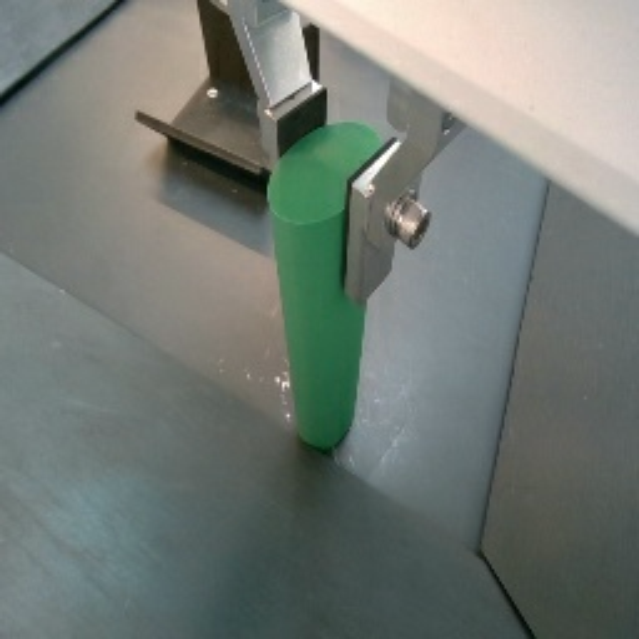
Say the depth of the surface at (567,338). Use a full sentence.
The camera is separated from the surface at (567,338) by 23.7 centimeters.
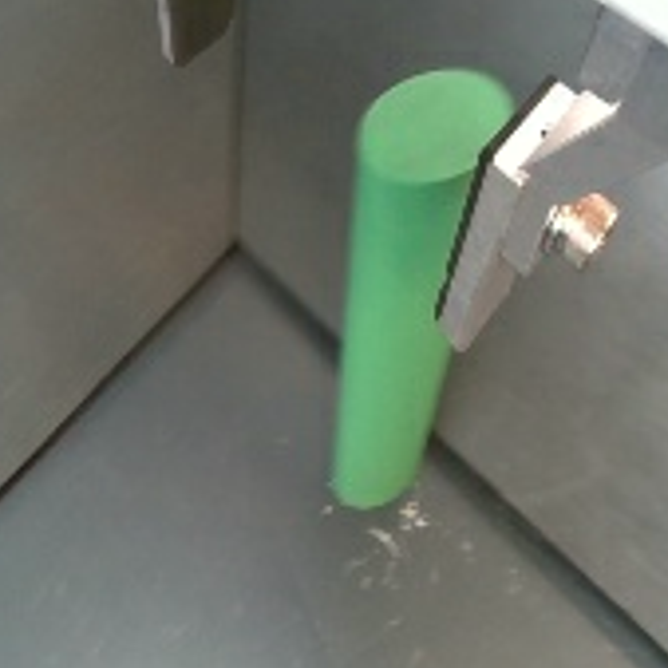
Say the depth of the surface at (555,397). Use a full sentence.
The camera is separated from the surface at (555,397) by 26.0 centimeters.
